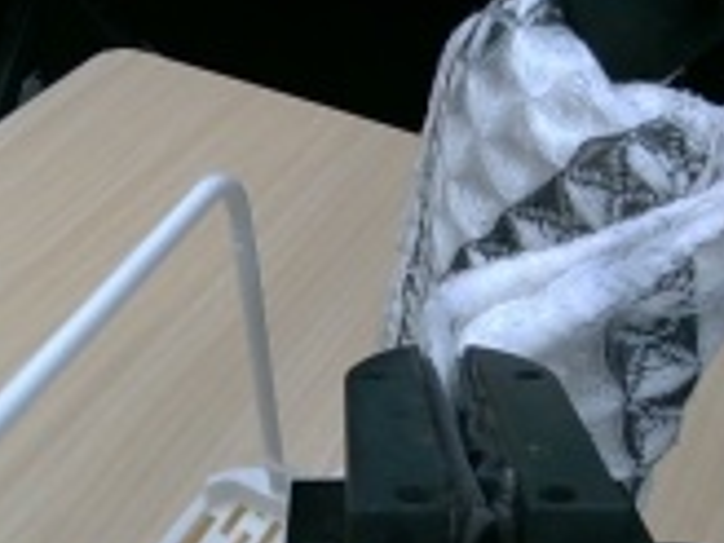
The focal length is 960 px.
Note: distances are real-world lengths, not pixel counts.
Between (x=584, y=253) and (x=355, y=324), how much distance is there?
0.37 metres

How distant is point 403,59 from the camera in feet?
4.24

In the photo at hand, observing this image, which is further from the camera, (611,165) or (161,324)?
(161,324)

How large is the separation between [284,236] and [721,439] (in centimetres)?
26.6

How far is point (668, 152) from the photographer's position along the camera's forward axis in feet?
0.49

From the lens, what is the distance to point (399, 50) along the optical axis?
128.6cm

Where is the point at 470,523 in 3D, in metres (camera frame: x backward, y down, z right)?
(-0.080, 0.021, 0.009)

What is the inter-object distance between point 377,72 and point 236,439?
939mm

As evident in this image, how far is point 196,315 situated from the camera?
51.8 centimetres

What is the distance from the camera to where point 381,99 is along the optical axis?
1.35 metres

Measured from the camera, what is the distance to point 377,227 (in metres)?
0.57

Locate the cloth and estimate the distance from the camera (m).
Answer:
[615,245], 0.143 m

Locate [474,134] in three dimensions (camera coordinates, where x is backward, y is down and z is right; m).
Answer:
(-0.158, -0.022, 0.018)

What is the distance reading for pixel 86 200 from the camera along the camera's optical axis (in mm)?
593

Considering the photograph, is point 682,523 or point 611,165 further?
point 682,523

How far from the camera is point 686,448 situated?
0.45 metres

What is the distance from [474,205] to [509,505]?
8.4cm

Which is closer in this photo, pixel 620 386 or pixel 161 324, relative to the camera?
pixel 620 386
